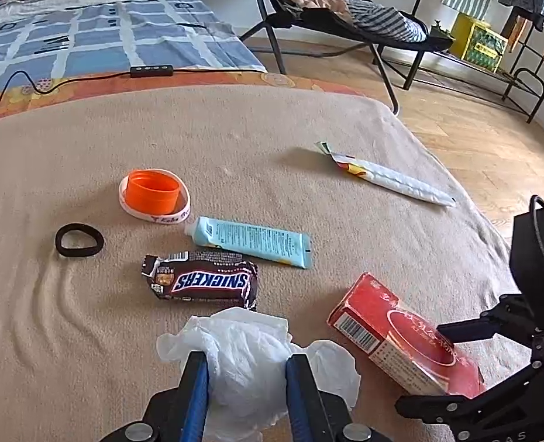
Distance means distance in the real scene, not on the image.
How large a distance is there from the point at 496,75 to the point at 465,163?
115.7cm

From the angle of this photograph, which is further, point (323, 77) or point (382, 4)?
point (382, 4)

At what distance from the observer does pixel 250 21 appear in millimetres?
1650

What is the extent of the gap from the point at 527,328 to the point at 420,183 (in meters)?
0.252

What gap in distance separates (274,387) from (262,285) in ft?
0.553

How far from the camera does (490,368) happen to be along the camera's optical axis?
0.274m

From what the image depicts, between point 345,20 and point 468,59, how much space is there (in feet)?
4.007

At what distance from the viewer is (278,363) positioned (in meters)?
0.110

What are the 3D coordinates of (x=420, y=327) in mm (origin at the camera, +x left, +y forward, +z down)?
(-113, 246, 76)

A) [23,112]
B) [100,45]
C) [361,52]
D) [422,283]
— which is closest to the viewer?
[422,283]

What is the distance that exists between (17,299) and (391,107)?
4.798ft

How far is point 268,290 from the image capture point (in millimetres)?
273

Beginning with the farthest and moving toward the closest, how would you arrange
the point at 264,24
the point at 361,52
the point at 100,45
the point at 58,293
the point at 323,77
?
the point at 361,52 > the point at 323,77 > the point at 264,24 > the point at 100,45 > the point at 58,293

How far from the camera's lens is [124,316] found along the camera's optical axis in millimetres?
228

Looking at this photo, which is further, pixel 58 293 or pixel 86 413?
pixel 58 293

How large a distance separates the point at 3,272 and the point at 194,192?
0.603ft

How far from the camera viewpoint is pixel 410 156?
1.636 feet

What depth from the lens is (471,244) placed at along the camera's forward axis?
39.7cm

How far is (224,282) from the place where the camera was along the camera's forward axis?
252 millimetres

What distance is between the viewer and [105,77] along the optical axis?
1.588ft

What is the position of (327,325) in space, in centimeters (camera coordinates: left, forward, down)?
(-4.3, 26.2, 7.8)

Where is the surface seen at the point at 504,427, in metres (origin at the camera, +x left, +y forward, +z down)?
(-0.134, 0.147, 0.108)

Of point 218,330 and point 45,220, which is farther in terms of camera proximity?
point 45,220
